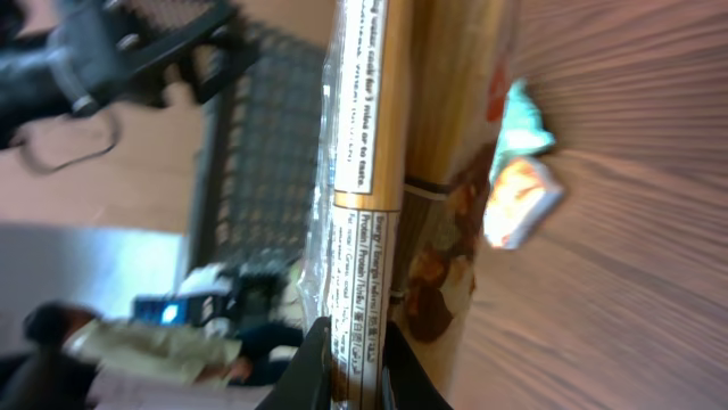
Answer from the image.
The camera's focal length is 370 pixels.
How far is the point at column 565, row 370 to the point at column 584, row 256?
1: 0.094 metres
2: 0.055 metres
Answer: 1
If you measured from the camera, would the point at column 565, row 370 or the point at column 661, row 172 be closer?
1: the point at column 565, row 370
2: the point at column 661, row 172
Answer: 2
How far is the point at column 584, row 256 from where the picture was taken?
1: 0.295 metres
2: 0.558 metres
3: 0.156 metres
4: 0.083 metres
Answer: 1
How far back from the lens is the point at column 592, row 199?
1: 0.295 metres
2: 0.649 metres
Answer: 1
